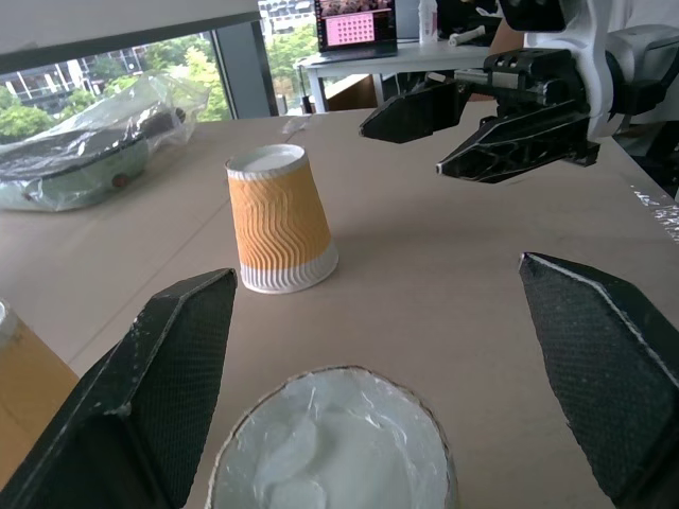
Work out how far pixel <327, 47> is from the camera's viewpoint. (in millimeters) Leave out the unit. 1469
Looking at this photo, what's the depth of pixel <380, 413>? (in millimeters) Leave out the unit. 99
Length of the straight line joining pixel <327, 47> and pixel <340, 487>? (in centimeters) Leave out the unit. 158.5
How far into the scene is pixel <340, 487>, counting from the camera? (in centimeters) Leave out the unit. 8.8
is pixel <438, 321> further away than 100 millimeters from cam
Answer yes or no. Yes.
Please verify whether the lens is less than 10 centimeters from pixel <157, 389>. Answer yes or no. Yes.
